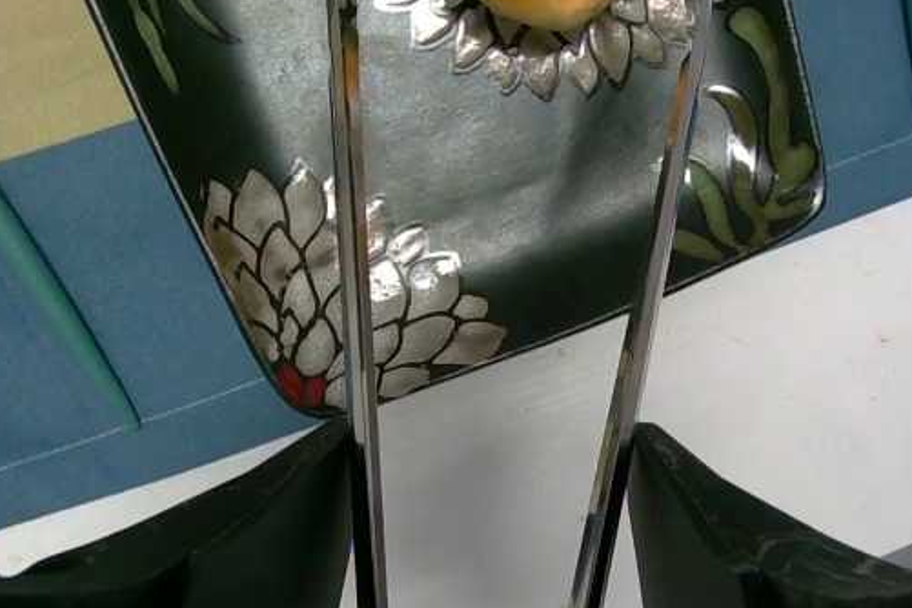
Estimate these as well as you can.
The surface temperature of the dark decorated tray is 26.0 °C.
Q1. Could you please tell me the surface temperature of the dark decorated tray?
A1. 26.0 °C

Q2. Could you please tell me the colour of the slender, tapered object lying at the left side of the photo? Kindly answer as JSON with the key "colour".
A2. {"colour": "green"}

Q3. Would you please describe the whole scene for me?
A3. A dark tray decorated with pale, petalled flowers and green leaves rests on a blue cloth over a white surface, with a rounded orange-yellow object partly visible on it at the top. A slender green object lies on the cloth to the left. Two long, thin gripper fingers reach into view from the bottom of the photo.

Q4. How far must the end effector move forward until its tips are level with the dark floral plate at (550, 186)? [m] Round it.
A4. 0.11

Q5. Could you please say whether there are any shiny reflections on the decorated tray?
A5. Yes, there are bright glints.

